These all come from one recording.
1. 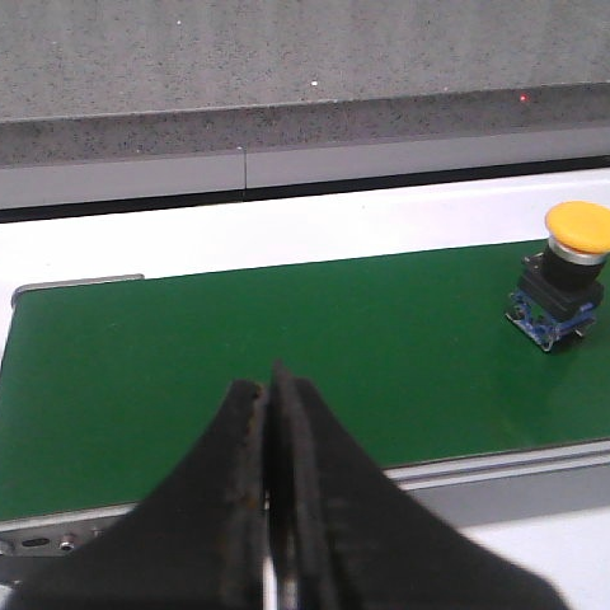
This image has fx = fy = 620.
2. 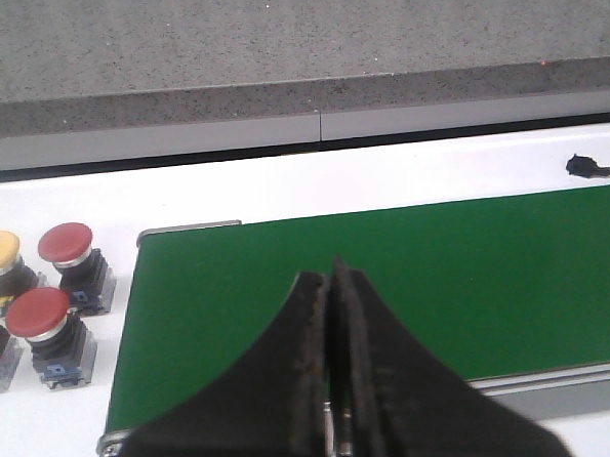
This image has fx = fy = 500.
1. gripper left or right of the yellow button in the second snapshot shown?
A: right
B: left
A: right
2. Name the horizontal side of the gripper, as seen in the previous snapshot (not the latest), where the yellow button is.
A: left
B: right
B: right
